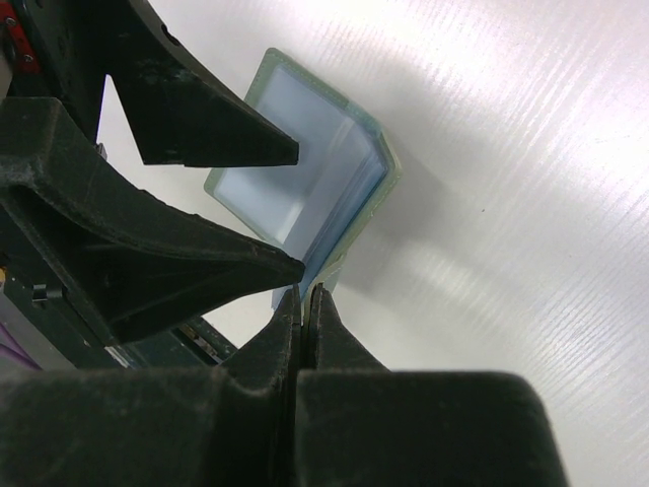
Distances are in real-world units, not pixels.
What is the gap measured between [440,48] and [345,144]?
67mm

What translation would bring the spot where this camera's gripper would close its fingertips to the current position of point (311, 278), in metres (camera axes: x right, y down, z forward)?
(-0.001, -0.006, 0.023)

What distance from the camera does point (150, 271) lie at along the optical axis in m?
0.138

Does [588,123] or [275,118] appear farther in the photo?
[275,118]

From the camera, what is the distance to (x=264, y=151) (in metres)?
0.202

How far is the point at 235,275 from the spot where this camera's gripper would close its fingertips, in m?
0.032

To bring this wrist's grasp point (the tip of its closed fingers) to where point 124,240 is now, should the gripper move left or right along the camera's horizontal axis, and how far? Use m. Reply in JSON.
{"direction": "left", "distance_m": 0.046}

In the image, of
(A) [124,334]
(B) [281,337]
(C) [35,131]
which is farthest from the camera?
(A) [124,334]

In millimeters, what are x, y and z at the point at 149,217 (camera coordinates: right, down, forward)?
(-50, -8, 111)

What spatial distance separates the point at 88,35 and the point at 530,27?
0.184m

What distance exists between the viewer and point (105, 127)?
306 millimetres

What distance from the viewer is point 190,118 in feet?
0.584

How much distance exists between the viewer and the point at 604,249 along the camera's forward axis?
0.184 metres

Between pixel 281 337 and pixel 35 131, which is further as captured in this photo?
pixel 281 337

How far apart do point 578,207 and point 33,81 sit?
0.711ft

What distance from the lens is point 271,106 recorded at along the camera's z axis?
0.238 metres

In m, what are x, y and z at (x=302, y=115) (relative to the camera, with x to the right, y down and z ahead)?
(-0.014, -0.076, 0.231)

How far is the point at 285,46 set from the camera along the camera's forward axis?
0.230m

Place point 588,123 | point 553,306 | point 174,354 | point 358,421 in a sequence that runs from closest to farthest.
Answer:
1. point 358,421
2. point 588,123
3. point 553,306
4. point 174,354

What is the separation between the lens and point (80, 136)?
0.089 m

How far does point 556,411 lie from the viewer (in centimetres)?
20.8

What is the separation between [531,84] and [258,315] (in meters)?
0.214

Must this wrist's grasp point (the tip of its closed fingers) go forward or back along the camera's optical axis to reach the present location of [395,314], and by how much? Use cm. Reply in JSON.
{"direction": "forward", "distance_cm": 8.7}

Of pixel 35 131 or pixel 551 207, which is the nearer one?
pixel 35 131

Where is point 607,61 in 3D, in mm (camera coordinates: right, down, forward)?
(121, -80, 170)

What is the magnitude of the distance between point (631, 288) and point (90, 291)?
222mm
